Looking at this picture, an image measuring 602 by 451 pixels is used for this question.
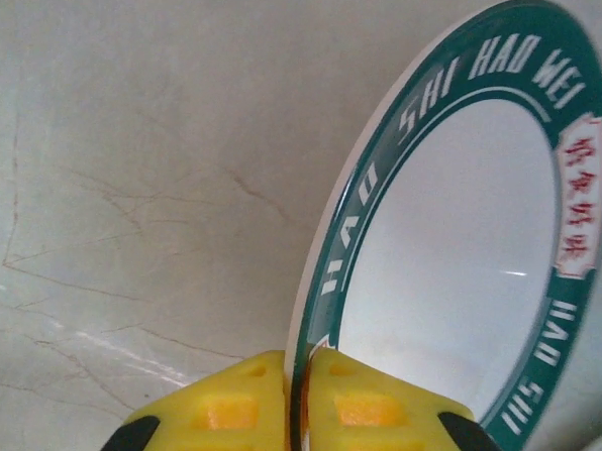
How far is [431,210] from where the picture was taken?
5.46 inches

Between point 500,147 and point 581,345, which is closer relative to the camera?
point 500,147

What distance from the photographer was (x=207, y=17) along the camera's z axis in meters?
0.10

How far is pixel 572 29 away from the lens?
127mm

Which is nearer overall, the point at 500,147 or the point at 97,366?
the point at 97,366

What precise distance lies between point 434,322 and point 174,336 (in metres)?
0.10

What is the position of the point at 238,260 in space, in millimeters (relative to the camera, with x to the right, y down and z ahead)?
(-19, 11, 122)

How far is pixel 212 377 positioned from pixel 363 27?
0.11m

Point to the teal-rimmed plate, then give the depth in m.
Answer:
[460,251], 0.151 m

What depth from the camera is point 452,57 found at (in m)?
0.10

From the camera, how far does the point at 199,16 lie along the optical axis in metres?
0.10

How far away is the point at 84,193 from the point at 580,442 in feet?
0.98

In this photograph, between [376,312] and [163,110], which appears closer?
[163,110]

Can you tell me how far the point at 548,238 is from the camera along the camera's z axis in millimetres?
171

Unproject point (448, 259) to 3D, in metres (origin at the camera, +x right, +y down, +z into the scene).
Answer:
(0.055, 0.013, 0.150)

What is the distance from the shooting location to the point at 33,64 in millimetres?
90

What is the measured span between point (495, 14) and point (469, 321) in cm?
11.4

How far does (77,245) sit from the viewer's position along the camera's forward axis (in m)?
0.10
